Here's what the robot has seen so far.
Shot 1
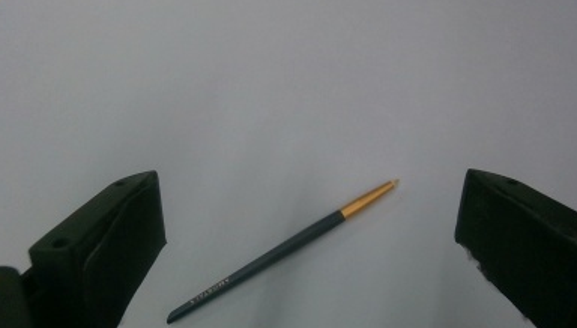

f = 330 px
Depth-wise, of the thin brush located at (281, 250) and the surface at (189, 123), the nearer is the thin brush located at (281, 250).
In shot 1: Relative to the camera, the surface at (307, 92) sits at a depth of 0.241 metres.
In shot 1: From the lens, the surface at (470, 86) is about 0.235 metres away.
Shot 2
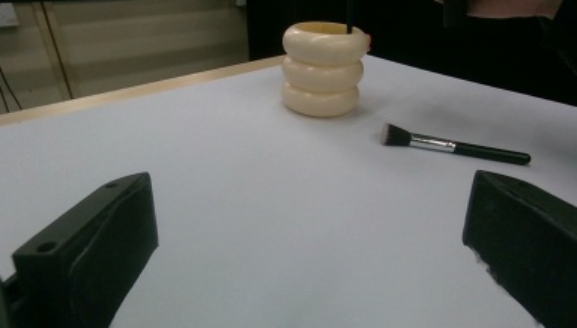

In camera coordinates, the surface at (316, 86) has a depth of 0.385 metres.
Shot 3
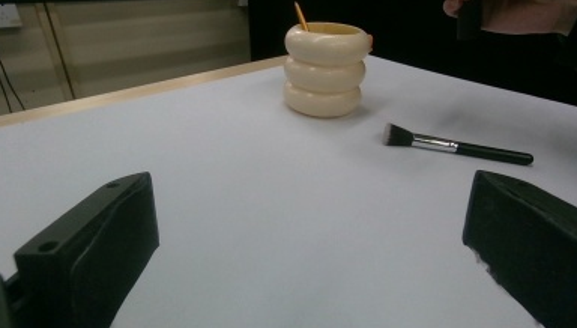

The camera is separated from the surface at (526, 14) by 0.357 metres.
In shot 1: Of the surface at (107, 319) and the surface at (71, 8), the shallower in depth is the surface at (107, 319).
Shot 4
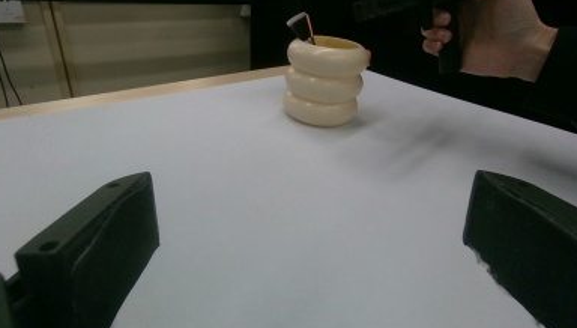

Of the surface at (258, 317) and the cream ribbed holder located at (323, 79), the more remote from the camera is the cream ribbed holder located at (323, 79).
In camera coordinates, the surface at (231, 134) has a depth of 0.382 metres.
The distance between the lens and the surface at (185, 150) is 0.340 metres.
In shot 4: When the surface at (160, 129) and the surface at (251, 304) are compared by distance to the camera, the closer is the surface at (251, 304).
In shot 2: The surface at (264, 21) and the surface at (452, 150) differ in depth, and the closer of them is the surface at (452, 150).
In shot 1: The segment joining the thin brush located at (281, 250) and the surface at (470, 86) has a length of 0.177 metres.
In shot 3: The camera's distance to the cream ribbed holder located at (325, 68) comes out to 0.376 metres.
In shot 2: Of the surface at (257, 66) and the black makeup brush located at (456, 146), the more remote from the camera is the surface at (257, 66).
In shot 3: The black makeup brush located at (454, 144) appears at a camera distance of 0.351 metres.
